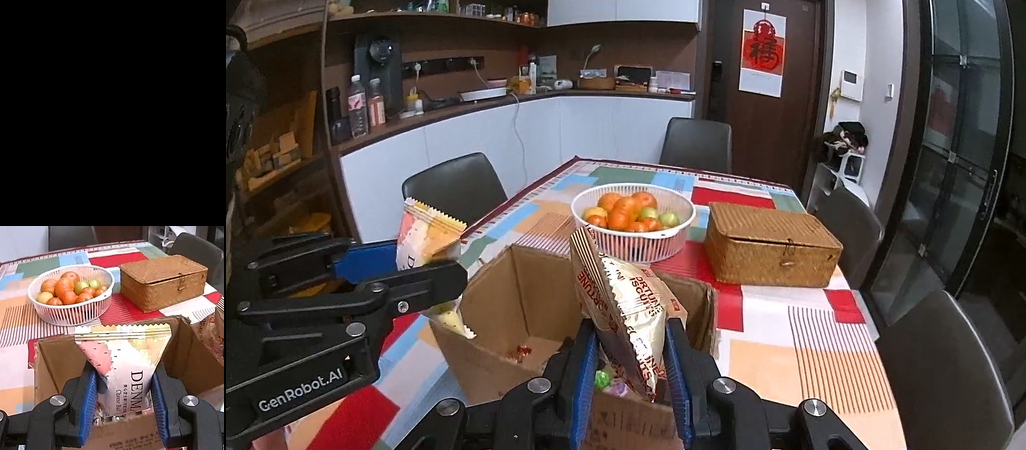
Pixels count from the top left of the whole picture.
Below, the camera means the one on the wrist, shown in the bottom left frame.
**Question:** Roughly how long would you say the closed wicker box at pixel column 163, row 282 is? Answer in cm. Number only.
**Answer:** 28.1

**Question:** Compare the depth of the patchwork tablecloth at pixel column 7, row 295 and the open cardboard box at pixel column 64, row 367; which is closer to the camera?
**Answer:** open cardboard box

